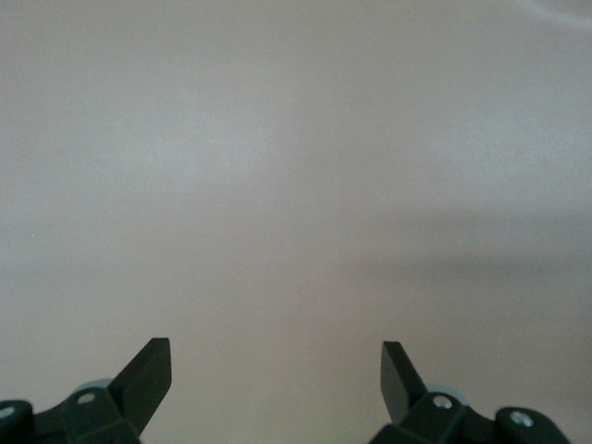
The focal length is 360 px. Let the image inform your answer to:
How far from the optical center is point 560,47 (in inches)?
22.97

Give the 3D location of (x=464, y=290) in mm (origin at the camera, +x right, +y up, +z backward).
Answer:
(296, -116, -637)

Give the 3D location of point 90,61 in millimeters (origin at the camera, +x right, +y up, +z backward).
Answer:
(-365, 288, -622)

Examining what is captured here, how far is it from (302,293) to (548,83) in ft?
1.798

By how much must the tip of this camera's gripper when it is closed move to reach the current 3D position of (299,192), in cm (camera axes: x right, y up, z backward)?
(1.1, 12.0, -46.7)

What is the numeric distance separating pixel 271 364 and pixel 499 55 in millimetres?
672

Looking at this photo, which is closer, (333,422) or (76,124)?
(76,124)

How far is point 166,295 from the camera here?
66.5cm

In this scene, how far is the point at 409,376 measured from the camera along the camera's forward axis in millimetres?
119

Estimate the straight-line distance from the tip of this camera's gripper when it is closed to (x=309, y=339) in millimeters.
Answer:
520

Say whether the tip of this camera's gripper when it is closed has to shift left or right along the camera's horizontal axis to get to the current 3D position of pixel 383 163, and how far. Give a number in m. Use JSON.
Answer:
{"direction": "right", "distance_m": 0.156}

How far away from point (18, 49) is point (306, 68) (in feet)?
1.664

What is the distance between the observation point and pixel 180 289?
0.663 metres

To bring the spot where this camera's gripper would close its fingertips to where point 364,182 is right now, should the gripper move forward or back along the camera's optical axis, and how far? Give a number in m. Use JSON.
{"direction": "forward", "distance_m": 0.460}

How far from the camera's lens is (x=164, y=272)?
2.166 ft

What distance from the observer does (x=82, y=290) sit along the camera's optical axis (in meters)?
0.672

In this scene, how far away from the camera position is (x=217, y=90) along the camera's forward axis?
0.618m

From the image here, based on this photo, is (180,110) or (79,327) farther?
(79,327)

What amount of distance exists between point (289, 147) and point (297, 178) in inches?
2.21

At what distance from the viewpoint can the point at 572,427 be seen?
0.654 m

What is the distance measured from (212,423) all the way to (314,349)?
25.3cm

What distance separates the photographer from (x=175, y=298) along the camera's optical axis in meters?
0.665

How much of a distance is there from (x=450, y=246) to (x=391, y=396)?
544 millimetres

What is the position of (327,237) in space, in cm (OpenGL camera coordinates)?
(5.1, -2.0, -63.8)

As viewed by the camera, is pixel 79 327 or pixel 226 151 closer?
pixel 226 151
